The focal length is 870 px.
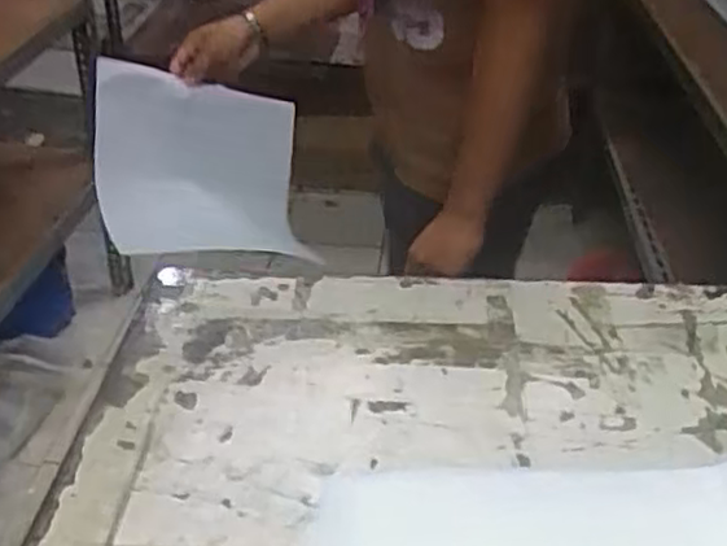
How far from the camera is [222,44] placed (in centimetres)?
123.2

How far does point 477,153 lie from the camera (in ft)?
3.270

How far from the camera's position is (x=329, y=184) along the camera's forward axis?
2.548 m

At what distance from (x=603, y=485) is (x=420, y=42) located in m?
0.579

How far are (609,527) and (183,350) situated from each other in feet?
1.407

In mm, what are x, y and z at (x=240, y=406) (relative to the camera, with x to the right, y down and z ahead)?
(-107, 118, 785)

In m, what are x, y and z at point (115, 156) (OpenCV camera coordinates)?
(-0.324, -0.155, 1.183)

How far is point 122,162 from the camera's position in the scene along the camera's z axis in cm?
118.4

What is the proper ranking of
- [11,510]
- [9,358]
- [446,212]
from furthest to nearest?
1. [9,358]
2. [11,510]
3. [446,212]

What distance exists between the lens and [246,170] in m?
1.158

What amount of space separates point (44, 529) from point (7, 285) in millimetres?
981

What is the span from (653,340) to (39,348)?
1402 mm

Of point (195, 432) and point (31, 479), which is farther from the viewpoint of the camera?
point (31, 479)

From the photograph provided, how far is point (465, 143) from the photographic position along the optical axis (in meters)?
1.004

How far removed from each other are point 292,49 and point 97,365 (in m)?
0.894

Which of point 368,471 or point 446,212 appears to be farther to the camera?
point 446,212

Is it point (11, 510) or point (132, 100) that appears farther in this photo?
point (11, 510)

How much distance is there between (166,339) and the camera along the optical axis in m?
0.864

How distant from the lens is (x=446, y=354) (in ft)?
2.770

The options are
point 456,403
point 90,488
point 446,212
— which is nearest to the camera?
point 90,488

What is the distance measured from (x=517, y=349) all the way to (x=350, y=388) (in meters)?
0.174

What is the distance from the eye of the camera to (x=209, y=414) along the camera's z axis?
777 millimetres

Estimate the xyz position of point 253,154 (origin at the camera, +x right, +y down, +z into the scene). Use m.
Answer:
(-0.142, -0.154, 1.146)
